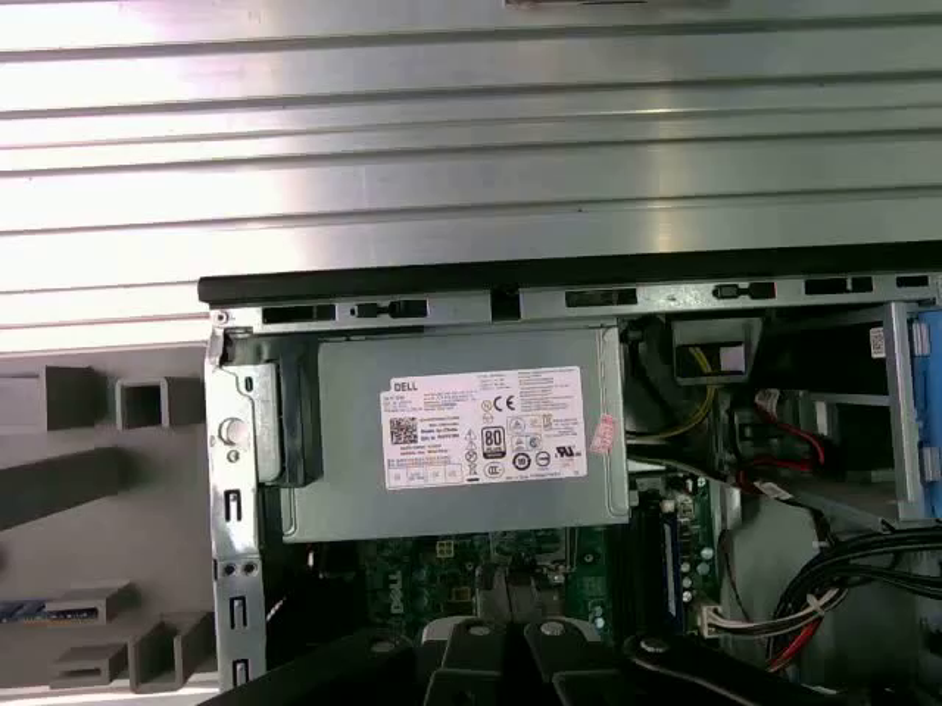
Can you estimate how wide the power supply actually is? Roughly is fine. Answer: 75 mm
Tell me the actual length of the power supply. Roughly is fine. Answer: 114 mm
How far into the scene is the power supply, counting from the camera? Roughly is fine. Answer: 223 mm
